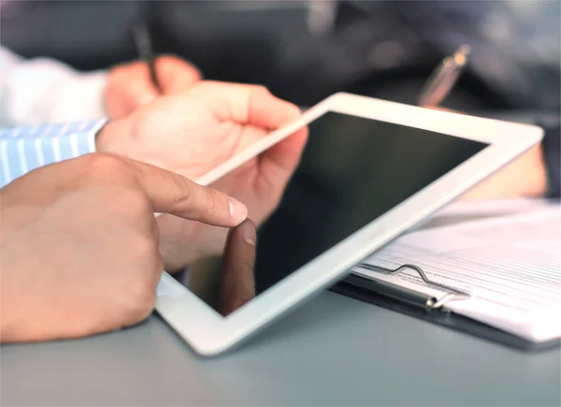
the white tablet near (347,203) depth estimate: 19 inches.
the point at (330,327) camera distance: 17 inches.
measured depth of the silver pen near (443,78): 31 inches.
